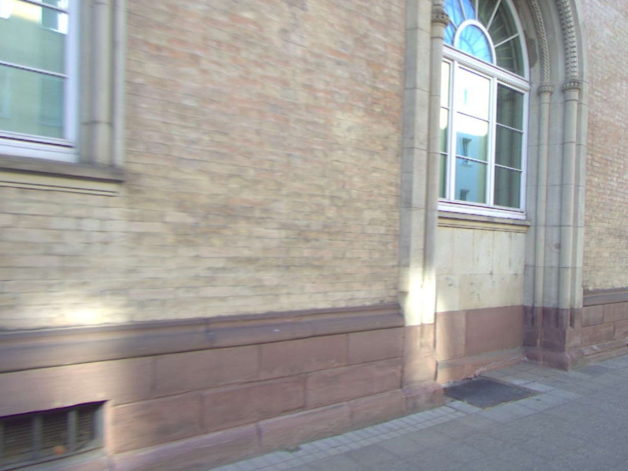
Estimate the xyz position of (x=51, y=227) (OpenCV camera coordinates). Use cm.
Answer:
(-139, -4, 285)

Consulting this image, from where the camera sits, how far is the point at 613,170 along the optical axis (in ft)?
22.8

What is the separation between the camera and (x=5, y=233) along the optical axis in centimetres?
273

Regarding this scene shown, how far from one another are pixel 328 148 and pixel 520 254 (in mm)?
3544

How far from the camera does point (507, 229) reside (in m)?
6.13

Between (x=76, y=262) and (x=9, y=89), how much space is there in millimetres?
1233

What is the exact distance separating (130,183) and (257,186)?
839mm

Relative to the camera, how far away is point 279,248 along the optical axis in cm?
369

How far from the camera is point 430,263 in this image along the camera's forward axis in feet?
16.4

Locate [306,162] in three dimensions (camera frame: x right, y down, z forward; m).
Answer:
(-0.05, -0.52, 3.83)

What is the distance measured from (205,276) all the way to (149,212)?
0.52m

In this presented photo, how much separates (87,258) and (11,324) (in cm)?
48

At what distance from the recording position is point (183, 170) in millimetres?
3273

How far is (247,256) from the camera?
3.54 meters

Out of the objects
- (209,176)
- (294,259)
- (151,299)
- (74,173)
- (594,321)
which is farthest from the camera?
(594,321)

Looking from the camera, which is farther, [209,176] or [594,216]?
[594,216]

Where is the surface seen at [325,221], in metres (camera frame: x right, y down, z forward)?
(0.09, -0.11, 3.93)

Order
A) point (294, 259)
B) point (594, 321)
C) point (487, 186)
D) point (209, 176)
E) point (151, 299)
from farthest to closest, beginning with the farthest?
point (594, 321)
point (487, 186)
point (294, 259)
point (209, 176)
point (151, 299)

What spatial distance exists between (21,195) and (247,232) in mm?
1323

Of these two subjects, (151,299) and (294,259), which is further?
(294,259)

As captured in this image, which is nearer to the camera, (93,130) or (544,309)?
(93,130)

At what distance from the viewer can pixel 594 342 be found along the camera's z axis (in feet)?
21.2

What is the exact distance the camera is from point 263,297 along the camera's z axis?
3.59 meters
